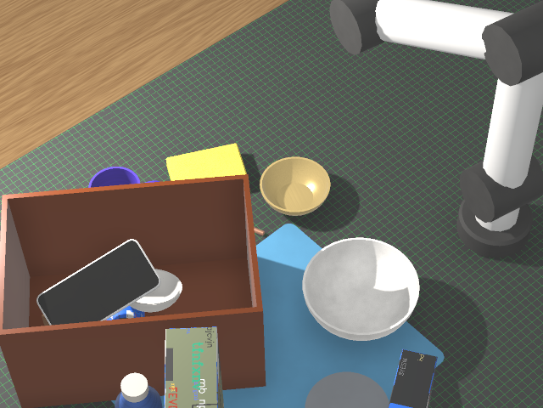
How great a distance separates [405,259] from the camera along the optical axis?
1.63 m

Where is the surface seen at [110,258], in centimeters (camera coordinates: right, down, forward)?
(-19.6, 6.7, 156.4)

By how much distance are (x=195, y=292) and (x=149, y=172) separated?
0.22m

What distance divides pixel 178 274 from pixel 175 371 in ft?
1.11

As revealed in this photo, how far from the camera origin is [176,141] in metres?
1.83

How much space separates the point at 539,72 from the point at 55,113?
1474mm

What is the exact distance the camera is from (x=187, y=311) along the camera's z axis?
1.65m

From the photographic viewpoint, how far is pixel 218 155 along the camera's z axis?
178.5 centimetres

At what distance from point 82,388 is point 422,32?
589mm

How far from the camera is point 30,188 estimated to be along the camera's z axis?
1786 mm

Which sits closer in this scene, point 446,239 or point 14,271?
point 14,271

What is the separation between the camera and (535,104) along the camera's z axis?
149.8 centimetres

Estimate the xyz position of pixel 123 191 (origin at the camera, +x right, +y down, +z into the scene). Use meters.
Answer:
(-0.181, -0.015, 1.568)

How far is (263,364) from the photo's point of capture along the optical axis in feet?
5.07

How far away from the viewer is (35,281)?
1.69 meters

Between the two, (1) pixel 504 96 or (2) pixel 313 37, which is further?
(2) pixel 313 37

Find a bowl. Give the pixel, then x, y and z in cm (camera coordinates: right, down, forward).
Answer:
[294,185], at (3.2, -2.5, 177.7)

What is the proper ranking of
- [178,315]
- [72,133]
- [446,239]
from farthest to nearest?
[72,133] > [446,239] > [178,315]
